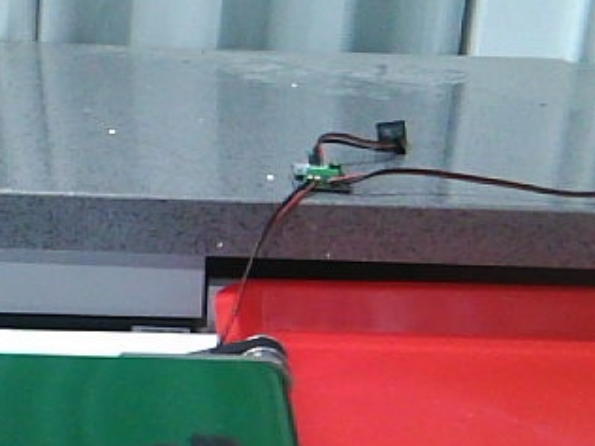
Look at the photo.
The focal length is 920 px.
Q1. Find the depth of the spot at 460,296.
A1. 612mm

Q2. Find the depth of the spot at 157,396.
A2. 387mm

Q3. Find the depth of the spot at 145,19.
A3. 1250mm

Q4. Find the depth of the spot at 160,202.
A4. 563mm

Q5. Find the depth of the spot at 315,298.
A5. 601mm

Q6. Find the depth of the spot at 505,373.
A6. 583mm

